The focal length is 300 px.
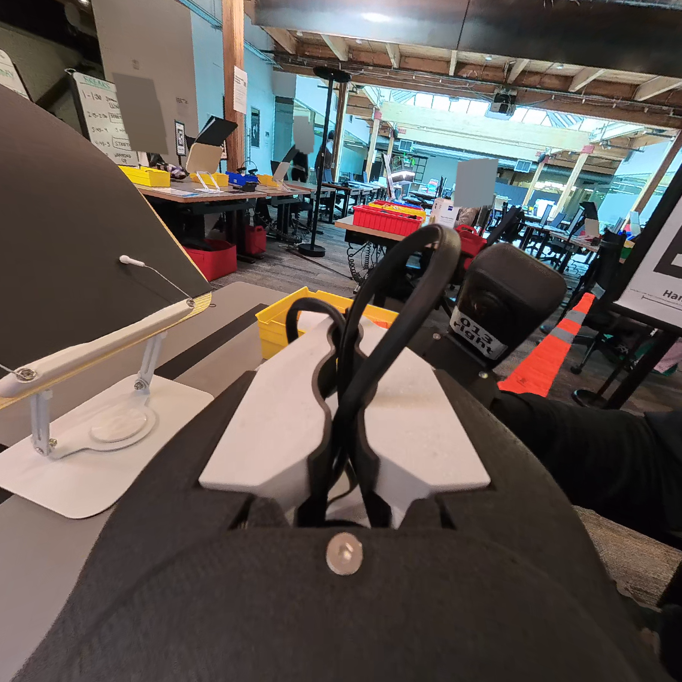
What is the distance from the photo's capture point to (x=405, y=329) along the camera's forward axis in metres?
0.080

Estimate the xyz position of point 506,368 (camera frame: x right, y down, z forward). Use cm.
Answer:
(123.8, 21.0, 224.2)

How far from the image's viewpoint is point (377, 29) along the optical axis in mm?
3415

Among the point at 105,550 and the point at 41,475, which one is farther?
the point at 41,475

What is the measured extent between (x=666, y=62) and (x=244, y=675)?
5.152 metres

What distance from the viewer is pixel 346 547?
0.051m

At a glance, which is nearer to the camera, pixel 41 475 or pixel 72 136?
pixel 41 475

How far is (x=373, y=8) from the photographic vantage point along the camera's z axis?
334.8 cm

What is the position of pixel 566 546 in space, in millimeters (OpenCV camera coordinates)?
(40, 37, 52)

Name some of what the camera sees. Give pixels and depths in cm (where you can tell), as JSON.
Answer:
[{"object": "yellow bin", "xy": [282, 323]}, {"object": "orange cone", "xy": [543, 354], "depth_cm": 170.9}, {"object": "sign board", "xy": [679, 249], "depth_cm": 52.5}, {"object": "white stand", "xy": [103, 452], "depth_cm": 39.6}, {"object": "black cable", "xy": [442, 264]}]

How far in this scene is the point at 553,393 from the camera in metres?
2.053

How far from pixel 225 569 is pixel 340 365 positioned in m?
0.073

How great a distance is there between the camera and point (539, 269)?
14.0 centimetres

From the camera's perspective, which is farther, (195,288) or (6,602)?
(195,288)

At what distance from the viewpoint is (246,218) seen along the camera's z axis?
3.564 m

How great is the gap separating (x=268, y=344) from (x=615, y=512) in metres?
0.561

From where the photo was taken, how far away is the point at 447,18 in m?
3.218

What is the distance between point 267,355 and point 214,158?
8.619 feet
